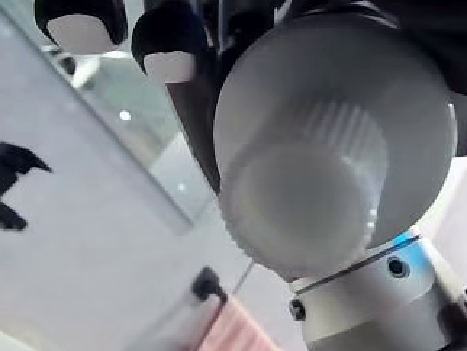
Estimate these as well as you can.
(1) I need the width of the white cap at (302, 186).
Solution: 2.9 cm.
